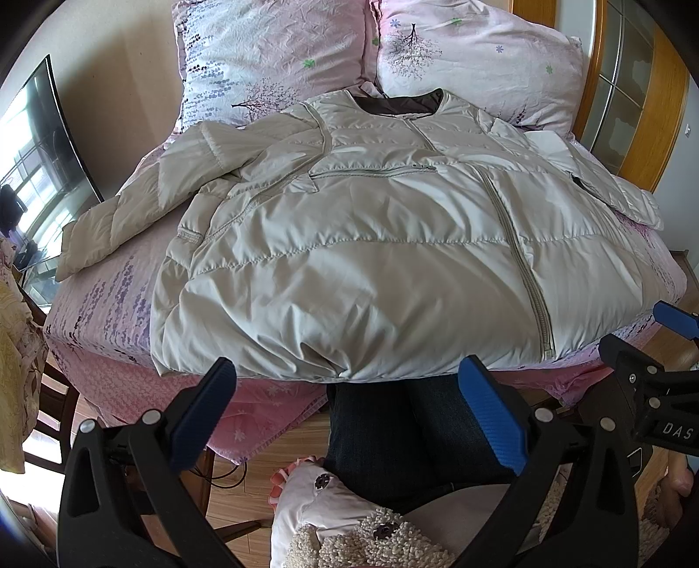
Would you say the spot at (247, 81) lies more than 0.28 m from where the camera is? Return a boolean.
True
